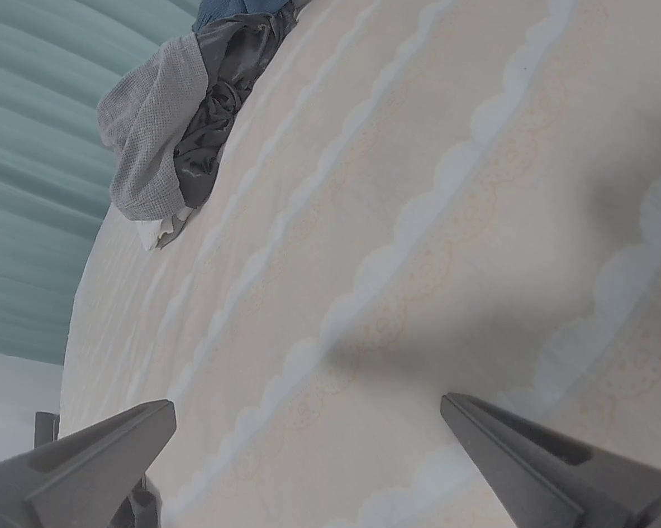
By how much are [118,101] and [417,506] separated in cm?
41.4

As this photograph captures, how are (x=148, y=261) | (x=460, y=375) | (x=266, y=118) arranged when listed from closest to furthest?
(x=460, y=375), (x=266, y=118), (x=148, y=261)

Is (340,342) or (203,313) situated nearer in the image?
(340,342)

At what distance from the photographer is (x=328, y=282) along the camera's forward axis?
144 millimetres

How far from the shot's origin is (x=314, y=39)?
23.4 cm

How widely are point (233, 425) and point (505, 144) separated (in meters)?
0.203

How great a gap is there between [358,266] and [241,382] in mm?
101

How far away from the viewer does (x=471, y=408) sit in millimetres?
79

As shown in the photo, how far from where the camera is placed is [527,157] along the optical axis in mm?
97

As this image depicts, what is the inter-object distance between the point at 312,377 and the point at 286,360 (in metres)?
0.020

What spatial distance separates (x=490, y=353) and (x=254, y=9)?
1.290 ft

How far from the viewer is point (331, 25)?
0.732ft

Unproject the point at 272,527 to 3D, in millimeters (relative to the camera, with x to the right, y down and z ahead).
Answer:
(-27, 138, 118)

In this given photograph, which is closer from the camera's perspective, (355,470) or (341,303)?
(355,470)

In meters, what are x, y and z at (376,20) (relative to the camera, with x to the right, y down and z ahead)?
(0.039, -0.184, 0.181)

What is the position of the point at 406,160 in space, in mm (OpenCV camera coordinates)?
(37, -49, 133)

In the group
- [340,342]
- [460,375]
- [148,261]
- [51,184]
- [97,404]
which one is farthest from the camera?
[51,184]

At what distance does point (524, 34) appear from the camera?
0.341 ft

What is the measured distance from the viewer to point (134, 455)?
0.059 meters

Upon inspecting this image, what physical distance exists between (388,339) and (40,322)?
8.528 ft

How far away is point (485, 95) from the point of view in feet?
0.373

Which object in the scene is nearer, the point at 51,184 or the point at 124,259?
the point at 124,259

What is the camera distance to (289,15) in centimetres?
28.1
